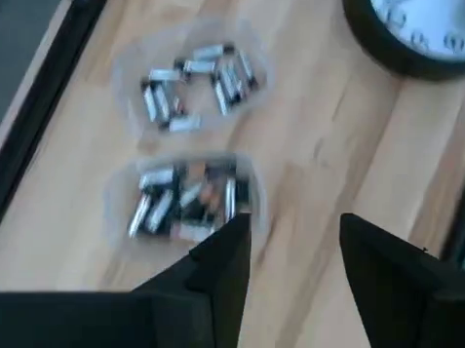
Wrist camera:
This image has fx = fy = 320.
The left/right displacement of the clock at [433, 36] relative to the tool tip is 0.16 metres right.
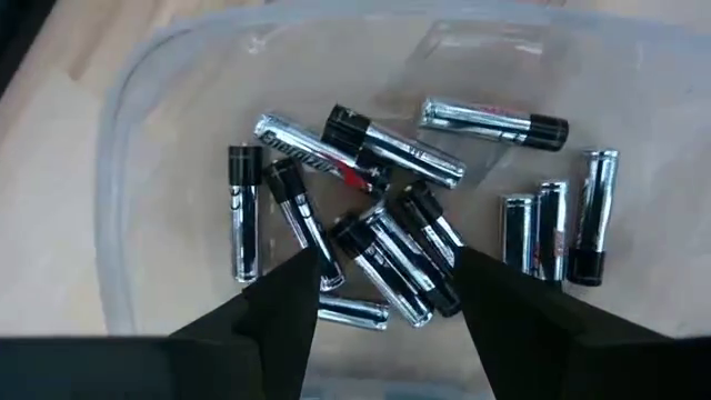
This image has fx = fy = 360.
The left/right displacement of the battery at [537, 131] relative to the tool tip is 0.05 metres right.
